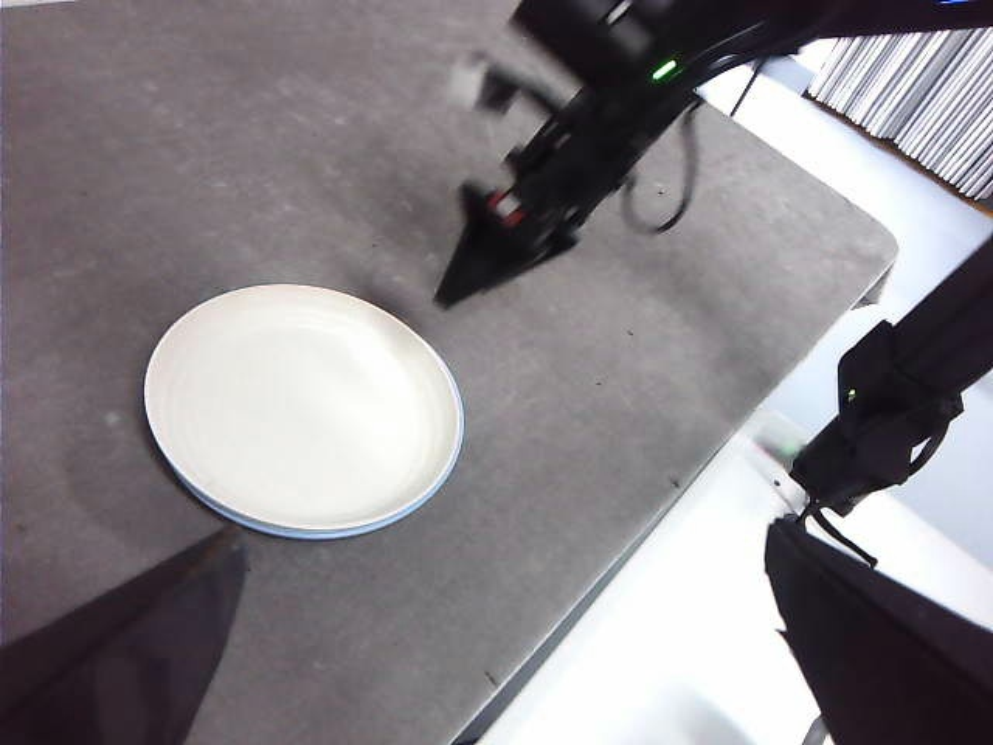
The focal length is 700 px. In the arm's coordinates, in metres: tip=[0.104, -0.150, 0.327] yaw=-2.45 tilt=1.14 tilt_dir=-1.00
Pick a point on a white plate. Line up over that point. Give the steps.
White plate: pixel (301, 410)
Where the gripper would land: below the image
Offset right in the image ≈ -0.074 m
Offset up in the image ≈ 0.256 m
Image right, in the arm's axes = (cos(yaw), sin(yaw)) = (cos(-2.45), sin(-2.45)) = (-0.770, -0.638)
Image up, in the arm's axes = (-sin(yaw), cos(yaw)) = (0.638, -0.770)
Move = offset right × image right + offset up × image up = -0.074 × (-0.770, -0.638) + 0.256 × (0.638, -0.770) = (0.220, -0.150) m
Goal = tip + move = (0.104, -0.150) + (0.220, -0.150) = (0.324, -0.300) m
Length of the move = √(0.220² + (-0.150)²) = 0.266 m
Already lined up (within 0.02 m)? 0.266 ≥ 0.02, so no
